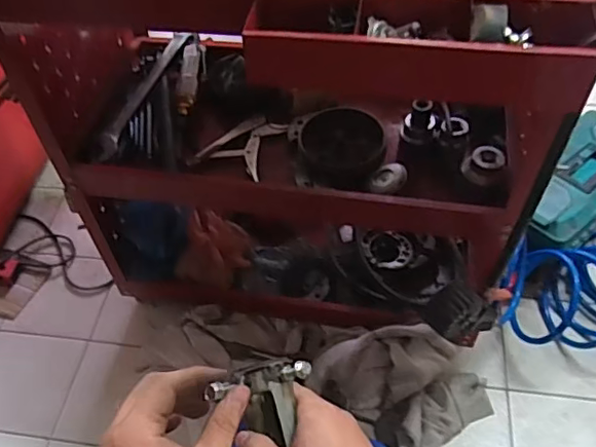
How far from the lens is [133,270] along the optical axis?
1136mm

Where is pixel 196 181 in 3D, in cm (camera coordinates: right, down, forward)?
(-16.2, -6.6, 90.2)

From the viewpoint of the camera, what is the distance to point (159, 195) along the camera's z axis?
35.38 inches

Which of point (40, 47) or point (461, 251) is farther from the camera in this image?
point (461, 251)

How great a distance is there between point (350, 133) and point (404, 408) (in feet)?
1.593

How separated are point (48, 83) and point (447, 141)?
60.1cm

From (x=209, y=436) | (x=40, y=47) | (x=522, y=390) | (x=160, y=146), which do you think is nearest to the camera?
(x=209, y=436)

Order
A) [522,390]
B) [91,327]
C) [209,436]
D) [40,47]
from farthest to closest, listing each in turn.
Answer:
1. [91,327]
2. [522,390]
3. [40,47]
4. [209,436]

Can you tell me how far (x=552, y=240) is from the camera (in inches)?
42.45

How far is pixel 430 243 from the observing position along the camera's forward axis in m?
1.158

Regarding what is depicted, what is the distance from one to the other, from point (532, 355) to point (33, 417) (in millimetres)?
961

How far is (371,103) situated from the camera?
38.52 inches

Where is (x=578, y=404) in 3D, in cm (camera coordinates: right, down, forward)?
(49.7, 32.5, 104.8)

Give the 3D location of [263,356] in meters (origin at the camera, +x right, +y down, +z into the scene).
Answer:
(-0.066, 0.249, 1.061)

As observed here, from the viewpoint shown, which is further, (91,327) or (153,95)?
(91,327)

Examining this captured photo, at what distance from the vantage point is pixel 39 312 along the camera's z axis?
120.0 centimetres

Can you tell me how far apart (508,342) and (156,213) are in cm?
71.3

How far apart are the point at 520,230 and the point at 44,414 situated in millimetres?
904

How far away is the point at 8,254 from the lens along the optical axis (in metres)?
1.298

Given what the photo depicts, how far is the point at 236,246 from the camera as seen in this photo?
1.115 metres

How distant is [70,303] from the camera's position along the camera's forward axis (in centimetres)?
121.3

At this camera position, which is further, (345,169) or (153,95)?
(153,95)

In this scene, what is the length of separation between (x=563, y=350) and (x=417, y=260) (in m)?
0.319
